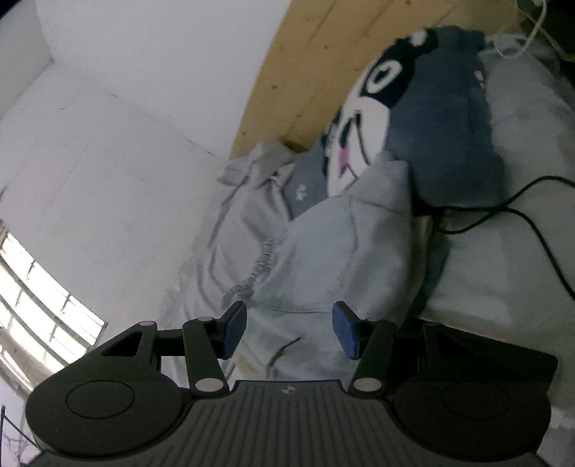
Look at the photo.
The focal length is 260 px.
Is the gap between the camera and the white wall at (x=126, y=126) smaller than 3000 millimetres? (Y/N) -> Y.
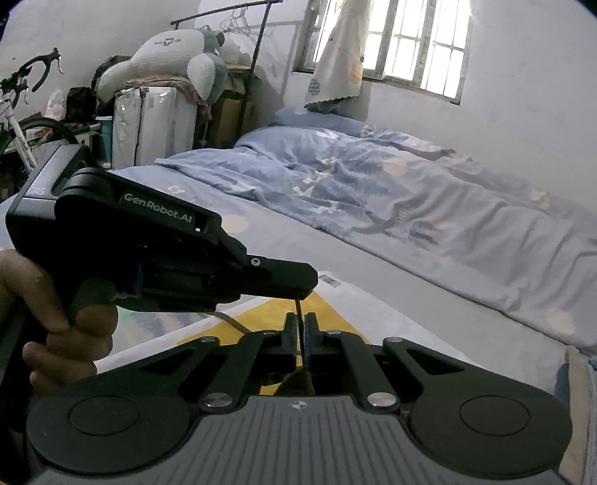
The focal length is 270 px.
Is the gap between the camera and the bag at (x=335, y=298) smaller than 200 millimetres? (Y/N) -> N.
